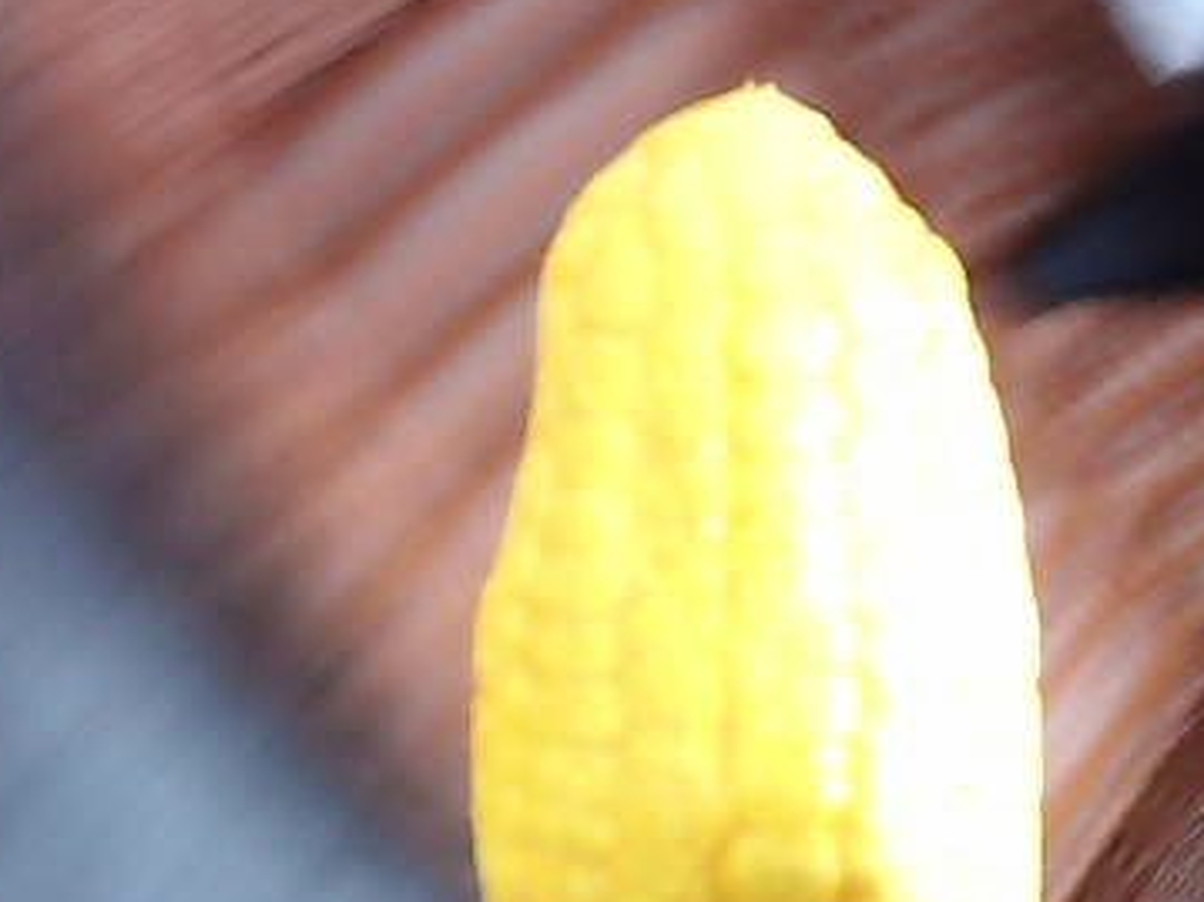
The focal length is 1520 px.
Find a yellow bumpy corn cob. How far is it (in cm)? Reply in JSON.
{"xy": [759, 719], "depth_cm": 9.2}
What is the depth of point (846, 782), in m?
0.092
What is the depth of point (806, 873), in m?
0.091
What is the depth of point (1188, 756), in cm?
41.7
